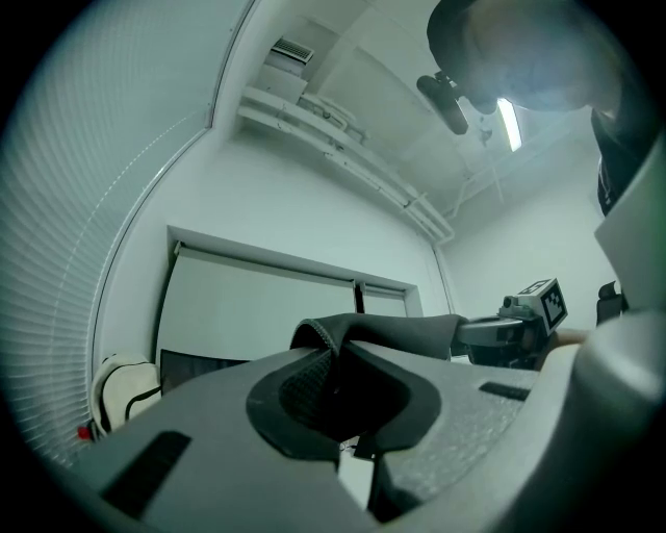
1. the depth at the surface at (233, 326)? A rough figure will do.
0.7 m
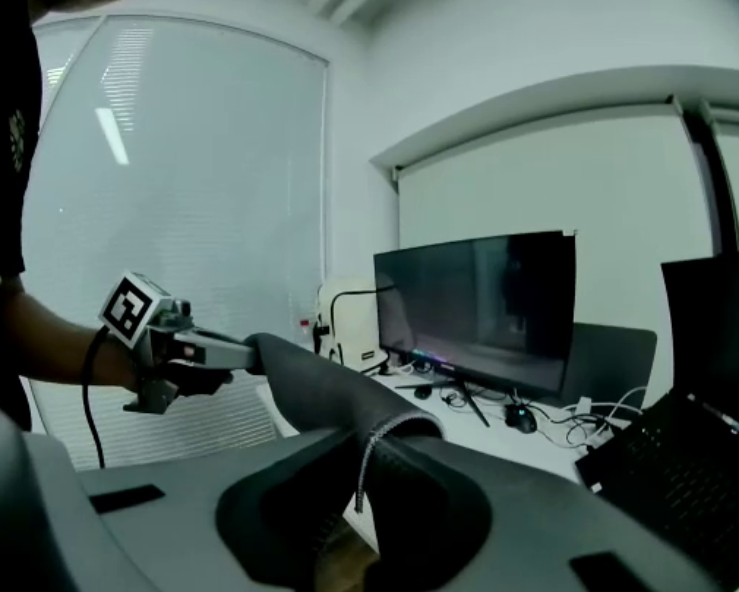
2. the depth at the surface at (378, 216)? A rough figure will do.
1.2 m
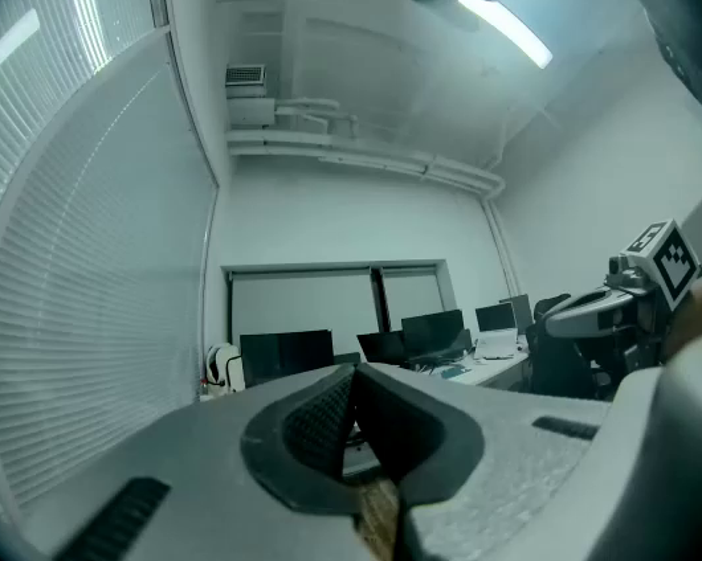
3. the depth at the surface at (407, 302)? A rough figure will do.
2.1 m
